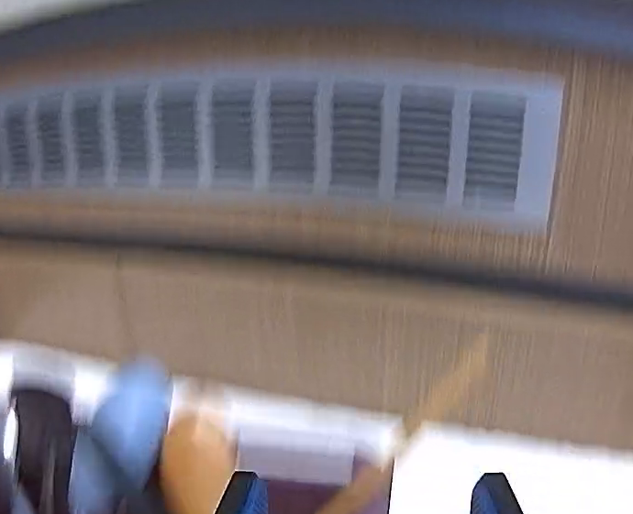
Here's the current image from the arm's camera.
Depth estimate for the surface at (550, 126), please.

About 27.2 cm.

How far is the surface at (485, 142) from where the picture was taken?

It's about 28.7 cm away.

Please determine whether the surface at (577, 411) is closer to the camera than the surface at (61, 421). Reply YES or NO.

NO

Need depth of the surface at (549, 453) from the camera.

It's roughly 32.8 cm from the lens.

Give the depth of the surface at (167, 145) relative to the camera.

The camera is 34.9 cm from the surface at (167, 145).

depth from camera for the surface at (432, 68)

It's roughly 28.3 cm from the lens.

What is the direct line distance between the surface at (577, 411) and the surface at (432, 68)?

About 22.9 cm.

